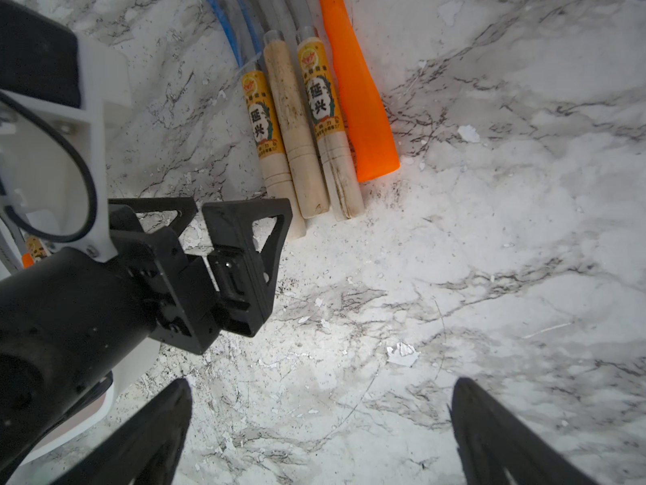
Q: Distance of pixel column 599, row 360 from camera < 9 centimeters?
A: No.
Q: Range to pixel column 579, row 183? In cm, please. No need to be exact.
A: Estimated at 19 centimeters.
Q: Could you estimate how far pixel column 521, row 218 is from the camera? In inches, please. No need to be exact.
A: Close to 8 inches.
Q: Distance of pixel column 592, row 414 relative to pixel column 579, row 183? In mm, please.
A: My estimate is 158 millimeters.
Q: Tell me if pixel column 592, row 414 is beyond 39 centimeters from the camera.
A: No.
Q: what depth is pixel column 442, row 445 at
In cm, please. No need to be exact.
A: 24 centimeters, roughly.
